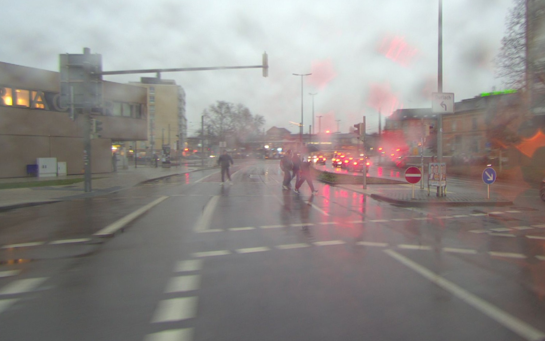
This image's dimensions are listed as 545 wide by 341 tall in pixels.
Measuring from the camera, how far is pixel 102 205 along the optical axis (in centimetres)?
1055

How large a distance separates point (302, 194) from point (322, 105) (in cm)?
5652

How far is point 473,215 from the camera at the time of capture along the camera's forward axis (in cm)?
1296

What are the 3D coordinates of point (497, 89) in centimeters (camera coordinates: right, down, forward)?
(811, -280, 1245)

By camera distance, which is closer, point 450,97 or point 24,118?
point 450,97

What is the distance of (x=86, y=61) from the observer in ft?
53.4

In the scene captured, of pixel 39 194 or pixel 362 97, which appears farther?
pixel 39 194

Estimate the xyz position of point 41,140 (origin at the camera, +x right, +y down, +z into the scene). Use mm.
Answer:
(-16794, -2133, 26863)

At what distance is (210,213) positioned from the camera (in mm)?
9326

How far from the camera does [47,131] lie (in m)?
27.2

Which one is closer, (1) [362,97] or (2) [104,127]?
(1) [362,97]

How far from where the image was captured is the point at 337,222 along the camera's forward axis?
1299cm

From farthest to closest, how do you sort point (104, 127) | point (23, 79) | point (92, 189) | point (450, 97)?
point (104, 127) > point (23, 79) > point (92, 189) > point (450, 97)

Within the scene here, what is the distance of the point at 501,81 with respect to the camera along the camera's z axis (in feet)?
40.6

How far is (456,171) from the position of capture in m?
12.0

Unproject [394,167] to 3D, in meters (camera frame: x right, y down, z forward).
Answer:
(4.43, -0.11, 12.75)

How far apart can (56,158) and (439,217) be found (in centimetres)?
2661

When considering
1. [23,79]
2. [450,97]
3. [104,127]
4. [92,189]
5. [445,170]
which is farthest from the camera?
[104,127]

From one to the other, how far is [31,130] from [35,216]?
593 cm

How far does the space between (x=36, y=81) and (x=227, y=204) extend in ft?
59.4

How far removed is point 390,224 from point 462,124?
4.64 metres

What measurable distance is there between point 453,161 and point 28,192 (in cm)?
1615

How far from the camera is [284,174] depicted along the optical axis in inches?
666
